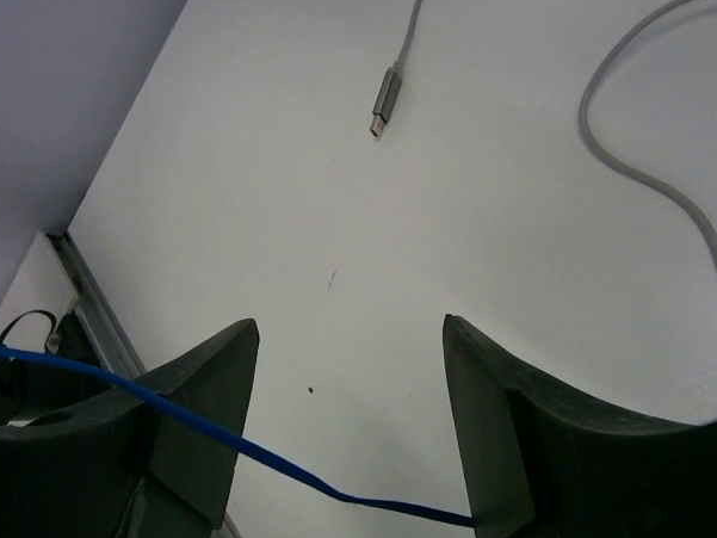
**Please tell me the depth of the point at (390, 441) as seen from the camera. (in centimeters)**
28.2 cm

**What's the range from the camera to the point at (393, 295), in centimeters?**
30.4 cm

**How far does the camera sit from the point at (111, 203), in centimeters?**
56.9 cm

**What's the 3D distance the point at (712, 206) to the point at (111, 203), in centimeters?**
58.6 cm

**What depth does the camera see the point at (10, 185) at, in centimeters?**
62.4 cm

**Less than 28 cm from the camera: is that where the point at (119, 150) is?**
no

